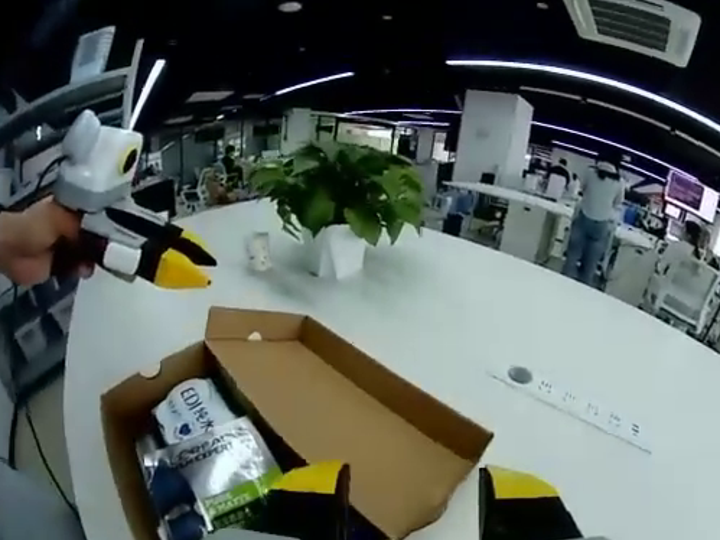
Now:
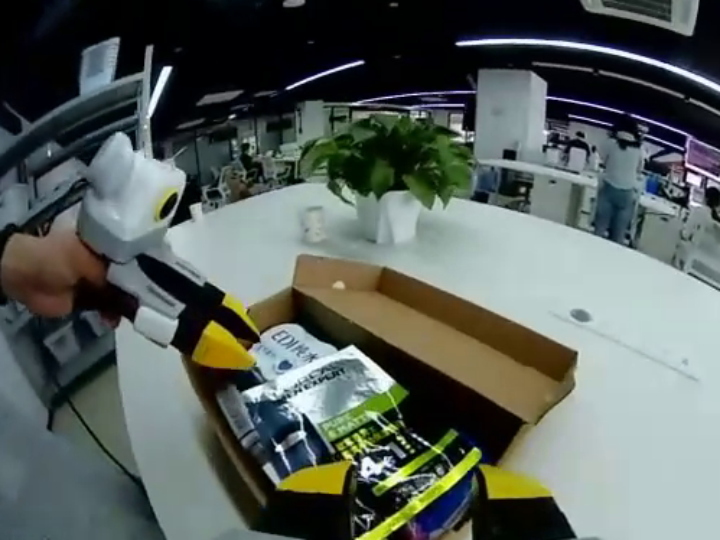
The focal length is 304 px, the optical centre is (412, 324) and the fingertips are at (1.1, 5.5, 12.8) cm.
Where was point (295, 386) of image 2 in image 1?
[188, 455]
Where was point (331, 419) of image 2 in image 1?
[213, 496]
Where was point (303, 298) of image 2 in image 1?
[212, 355]
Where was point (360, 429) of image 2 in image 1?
[237, 510]
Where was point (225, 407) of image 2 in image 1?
[141, 458]
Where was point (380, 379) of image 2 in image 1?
[262, 459]
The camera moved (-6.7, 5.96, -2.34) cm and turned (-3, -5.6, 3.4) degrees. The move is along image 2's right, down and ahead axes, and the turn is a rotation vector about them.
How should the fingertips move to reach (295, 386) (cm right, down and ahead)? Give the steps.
Same point in image 1: (188, 455)
Lens distortion: too large to triangulate
Estimated depth ≈ 23.3 cm
Right of the camera ≈ -9.7 cm
Down from the camera ≈ 5.1 cm
Offset = (right, down, depth) - fingertips = (-9.7, 5.1, 23.3) - (1.1, 5.5, 12.8) = (-10.8, -0.4, 10.5) cm
Between the fingers? no
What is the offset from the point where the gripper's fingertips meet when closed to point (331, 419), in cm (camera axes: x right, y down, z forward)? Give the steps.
Same point in image 1: (213, 496)
Lens distortion: too large to triangulate
Estimated depth ≈ 21.0 cm
Right of the camera ≈ -6.0 cm
Down from the camera ≈ 7.0 cm
Offset = (right, down, depth) - fingertips = (-6.0, 7.0, 21.0) - (1.1, 5.5, 12.8) = (-7.1, 1.5, 8.2) cm
Between the fingers? no
